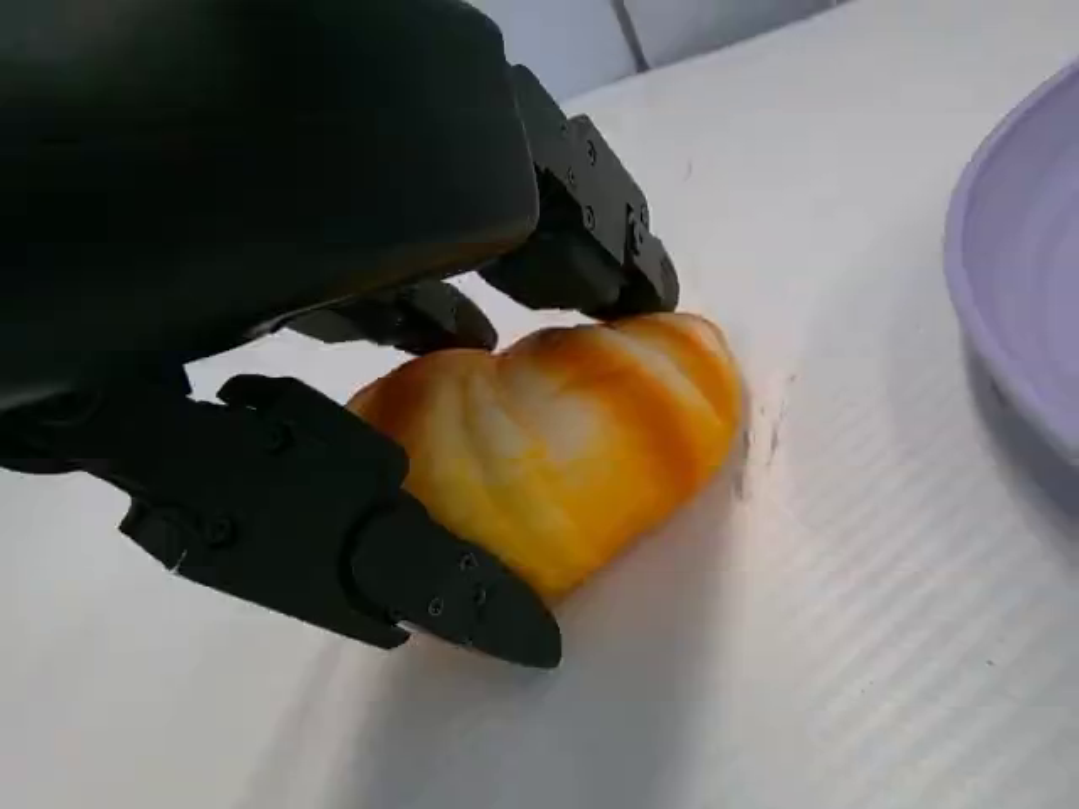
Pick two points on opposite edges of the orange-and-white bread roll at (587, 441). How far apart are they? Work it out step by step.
Physical span ~ 5.0 cm
Edges: (516, 344), (649, 527)
Span in the image = sqrt((649 - 516)**2 + (527 - 344)**2) = 226 px
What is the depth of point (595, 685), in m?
0.139
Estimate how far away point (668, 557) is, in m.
0.155
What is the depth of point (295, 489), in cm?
9.1
